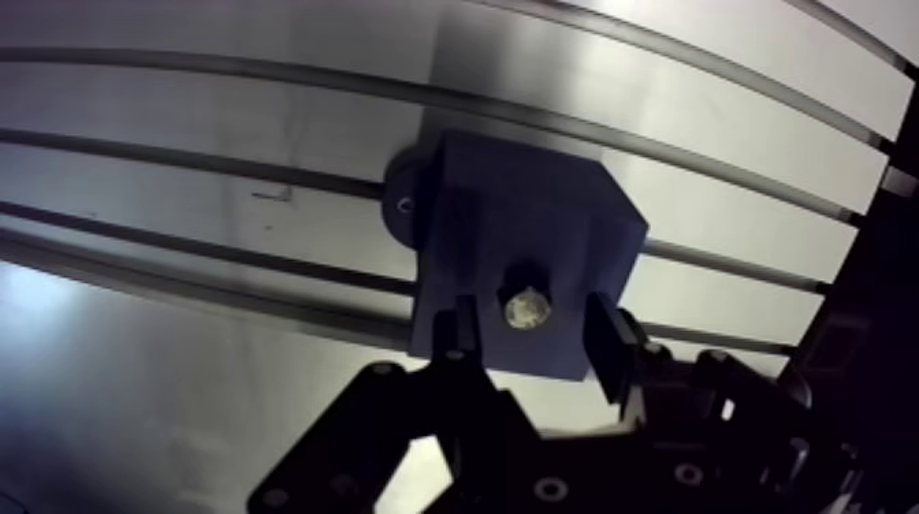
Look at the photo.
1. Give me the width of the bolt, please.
1.6 cm
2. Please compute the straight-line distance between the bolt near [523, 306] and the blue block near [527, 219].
3.0 cm
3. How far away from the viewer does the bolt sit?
17.9 cm
